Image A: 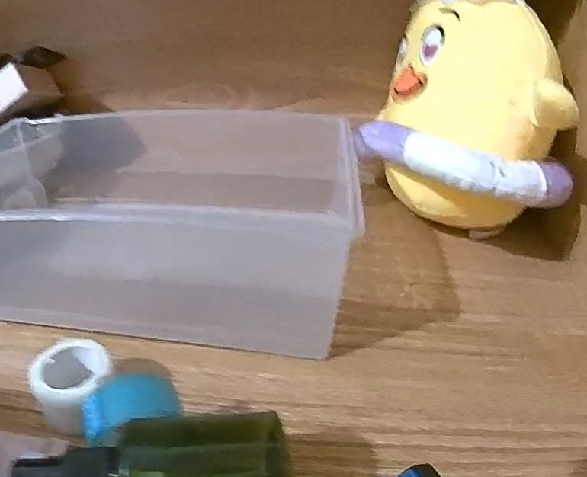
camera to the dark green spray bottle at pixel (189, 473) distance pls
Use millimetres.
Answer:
124 millimetres
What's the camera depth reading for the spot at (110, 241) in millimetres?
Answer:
192 millimetres
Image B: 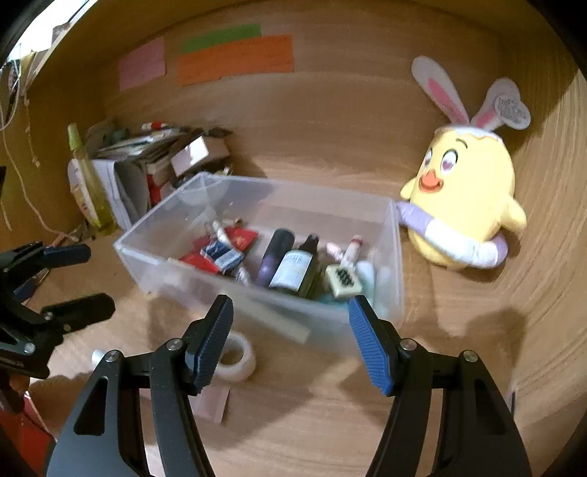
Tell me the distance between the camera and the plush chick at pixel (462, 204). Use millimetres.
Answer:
176 millimetres
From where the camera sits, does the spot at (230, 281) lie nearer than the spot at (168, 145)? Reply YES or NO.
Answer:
YES
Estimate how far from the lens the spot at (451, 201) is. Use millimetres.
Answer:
185 millimetres
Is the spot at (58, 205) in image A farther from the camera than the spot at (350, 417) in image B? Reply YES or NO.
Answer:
YES
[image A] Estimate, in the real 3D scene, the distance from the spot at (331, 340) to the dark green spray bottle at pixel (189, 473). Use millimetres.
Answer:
124 millimetres
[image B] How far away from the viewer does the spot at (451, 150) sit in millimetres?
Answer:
182 millimetres
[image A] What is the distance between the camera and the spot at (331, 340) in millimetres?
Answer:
235 millimetres
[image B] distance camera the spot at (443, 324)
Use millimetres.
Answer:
188 millimetres
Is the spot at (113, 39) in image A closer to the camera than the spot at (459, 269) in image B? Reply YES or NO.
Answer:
NO
